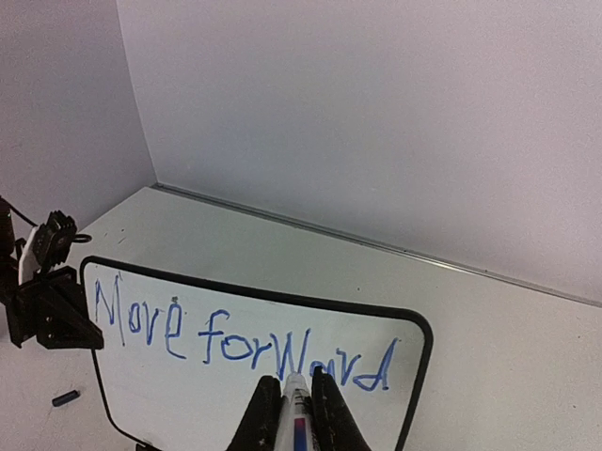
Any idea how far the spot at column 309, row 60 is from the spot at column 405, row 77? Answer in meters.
about 0.153 m
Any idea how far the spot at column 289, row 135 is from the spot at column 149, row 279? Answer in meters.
about 0.403 m
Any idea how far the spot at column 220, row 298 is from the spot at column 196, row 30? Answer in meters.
about 0.545 m
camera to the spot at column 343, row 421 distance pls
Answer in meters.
about 0.067 m
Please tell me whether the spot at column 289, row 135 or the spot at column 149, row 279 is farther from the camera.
the spot at column 289, row 135
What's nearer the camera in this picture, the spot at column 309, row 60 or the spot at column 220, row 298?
the spot at column 220, row 298
